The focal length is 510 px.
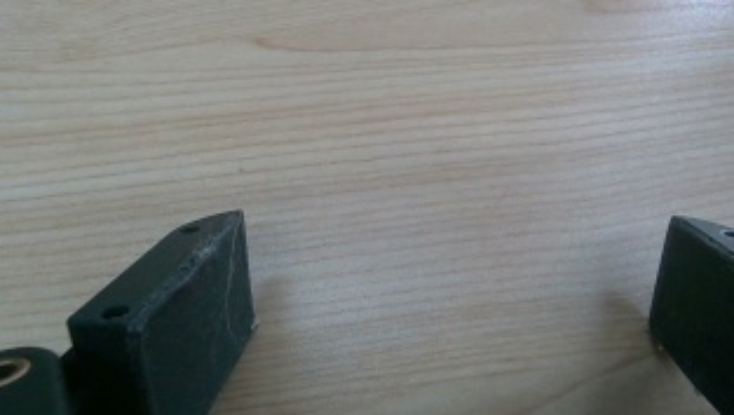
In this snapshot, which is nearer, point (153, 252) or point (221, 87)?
point (153, 252)

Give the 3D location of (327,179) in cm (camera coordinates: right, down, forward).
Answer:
(-0.9, -0.6, 12.0)

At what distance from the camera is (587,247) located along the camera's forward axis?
107 millimetres

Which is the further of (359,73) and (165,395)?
(359,73)

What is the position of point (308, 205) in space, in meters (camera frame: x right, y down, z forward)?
(-0.013, 0.000, 0.117)

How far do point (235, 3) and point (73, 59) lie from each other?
0.148ft

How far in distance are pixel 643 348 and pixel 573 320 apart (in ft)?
0.047

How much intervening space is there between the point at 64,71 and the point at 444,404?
0.419ft

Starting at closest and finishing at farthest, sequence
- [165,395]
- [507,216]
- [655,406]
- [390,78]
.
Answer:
1. [165,395]
2. [655,406]
3. [507,216]
4. [390,78]

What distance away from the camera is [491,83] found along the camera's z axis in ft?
0.425

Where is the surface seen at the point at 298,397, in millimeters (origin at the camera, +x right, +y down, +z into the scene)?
(-13, 36, 97)

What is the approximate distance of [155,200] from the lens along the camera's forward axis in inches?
4.74

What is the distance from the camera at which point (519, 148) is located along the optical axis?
0.393 feet

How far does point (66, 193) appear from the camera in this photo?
12.3cm

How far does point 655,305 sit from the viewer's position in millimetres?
95

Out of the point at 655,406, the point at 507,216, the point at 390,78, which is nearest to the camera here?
the point at 655,406

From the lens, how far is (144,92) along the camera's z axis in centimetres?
13.6

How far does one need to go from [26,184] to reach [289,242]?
0.214 ft

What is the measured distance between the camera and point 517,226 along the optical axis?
0.110 meters

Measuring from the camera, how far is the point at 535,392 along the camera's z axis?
0.307 ft

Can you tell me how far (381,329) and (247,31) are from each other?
0.090m

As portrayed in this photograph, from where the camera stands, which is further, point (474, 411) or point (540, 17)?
point (540, 17)

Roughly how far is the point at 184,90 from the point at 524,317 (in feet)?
0.329
